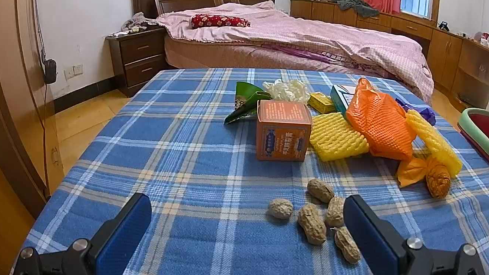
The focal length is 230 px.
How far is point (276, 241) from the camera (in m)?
0.14
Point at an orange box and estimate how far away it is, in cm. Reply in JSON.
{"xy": [283, 131], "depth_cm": 20.2}
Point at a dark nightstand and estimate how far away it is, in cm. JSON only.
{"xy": [136, 54], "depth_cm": 158.4}
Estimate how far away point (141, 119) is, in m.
0.29
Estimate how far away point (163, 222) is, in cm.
15.5
